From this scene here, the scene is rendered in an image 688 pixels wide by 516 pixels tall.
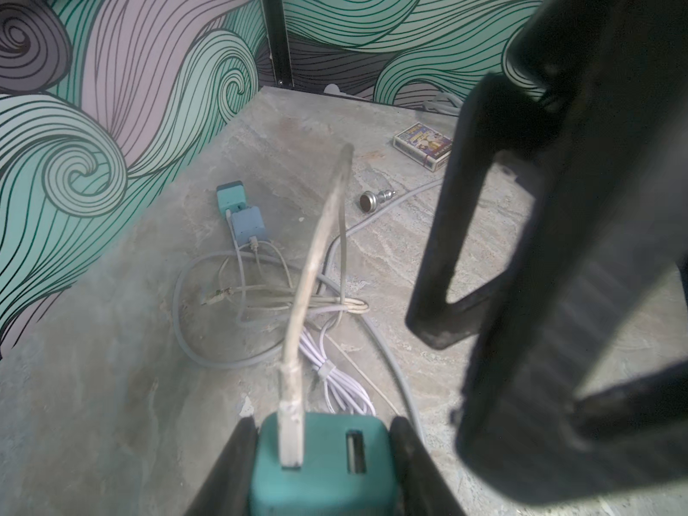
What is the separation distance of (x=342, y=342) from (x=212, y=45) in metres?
0.53

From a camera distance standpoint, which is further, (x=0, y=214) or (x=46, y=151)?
(x=46, y=151)

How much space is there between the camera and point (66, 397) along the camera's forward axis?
0.29m

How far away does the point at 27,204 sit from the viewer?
311 millimetres

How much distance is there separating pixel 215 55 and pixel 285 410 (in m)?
0.61

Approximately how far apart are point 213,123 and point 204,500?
0.60 m

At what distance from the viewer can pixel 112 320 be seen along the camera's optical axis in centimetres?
33.8

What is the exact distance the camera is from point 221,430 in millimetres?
275

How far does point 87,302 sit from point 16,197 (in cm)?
13.8

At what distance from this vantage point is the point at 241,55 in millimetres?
562

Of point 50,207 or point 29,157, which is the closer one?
point 29,157

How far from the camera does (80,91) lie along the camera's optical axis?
13.22 inches

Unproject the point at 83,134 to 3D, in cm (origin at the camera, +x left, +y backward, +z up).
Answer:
(34.0, -34.9, 15.1)

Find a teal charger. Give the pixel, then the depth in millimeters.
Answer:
(321, 459), 76 millimeters

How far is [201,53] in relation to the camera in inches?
18.94

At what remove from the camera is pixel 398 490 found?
7.5 cm

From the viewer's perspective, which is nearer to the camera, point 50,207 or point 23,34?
point 23,34

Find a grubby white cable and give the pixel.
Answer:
[311, 268]

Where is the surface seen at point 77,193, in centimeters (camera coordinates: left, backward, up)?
(35.8, -35.6, 8.1)
